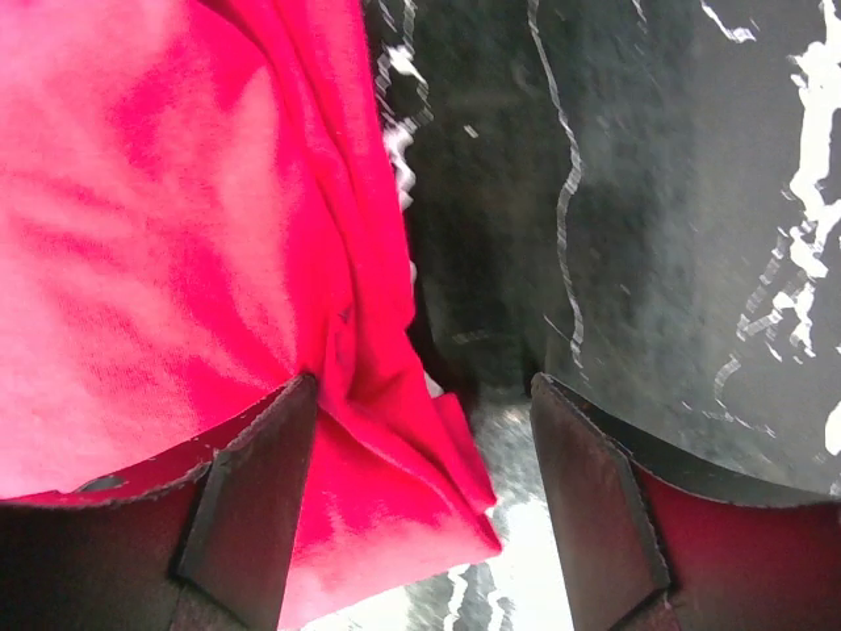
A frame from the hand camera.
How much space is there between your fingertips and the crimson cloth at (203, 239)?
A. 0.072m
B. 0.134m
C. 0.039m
A
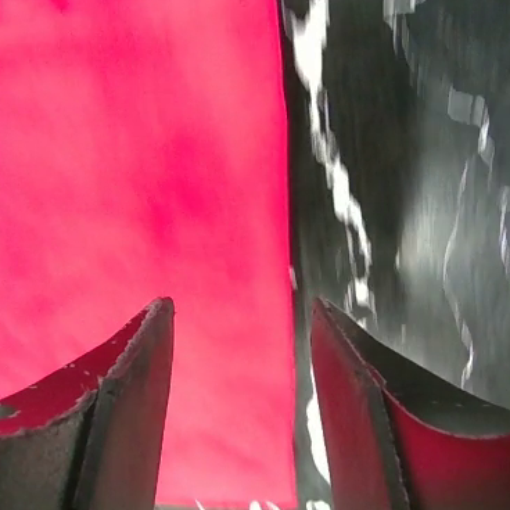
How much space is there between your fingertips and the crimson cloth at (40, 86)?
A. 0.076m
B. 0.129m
B
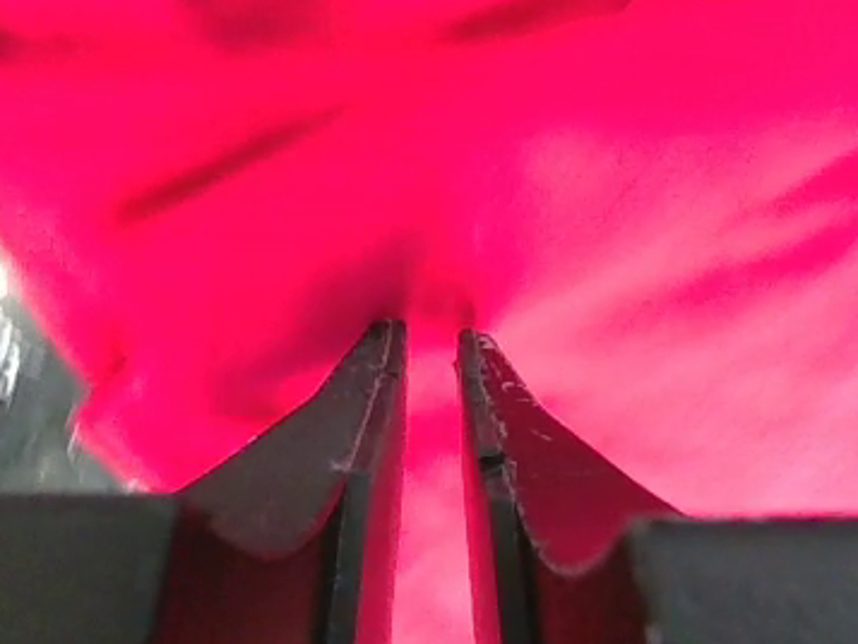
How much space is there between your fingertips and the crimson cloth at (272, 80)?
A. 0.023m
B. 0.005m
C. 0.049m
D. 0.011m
C
